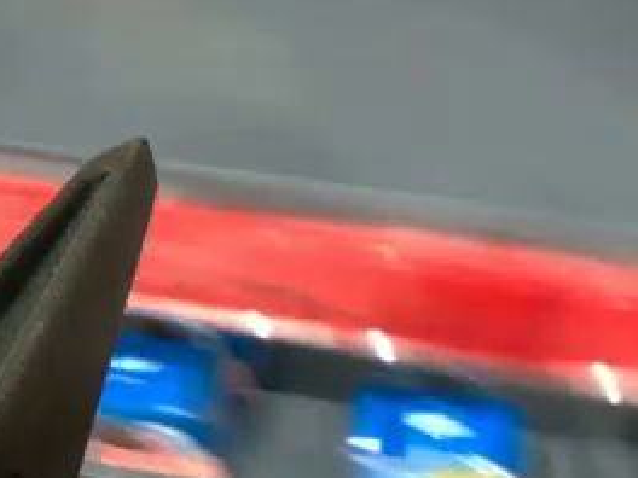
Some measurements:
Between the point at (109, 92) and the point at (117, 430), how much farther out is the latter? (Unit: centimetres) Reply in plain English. Close to 28 centimeters.
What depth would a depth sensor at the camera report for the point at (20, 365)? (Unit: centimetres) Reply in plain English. The point at (20, 365) sits about 8 centimeters away.
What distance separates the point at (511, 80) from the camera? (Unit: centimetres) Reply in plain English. Close to 24 centimeters.
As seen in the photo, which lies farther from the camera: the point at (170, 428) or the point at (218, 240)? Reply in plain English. Looks like the point at (170, 428).
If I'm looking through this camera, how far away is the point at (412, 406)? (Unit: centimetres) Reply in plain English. Roughly 48 centimeters.
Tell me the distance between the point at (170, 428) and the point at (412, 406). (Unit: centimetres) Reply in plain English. Straight line: 15 centimeters.
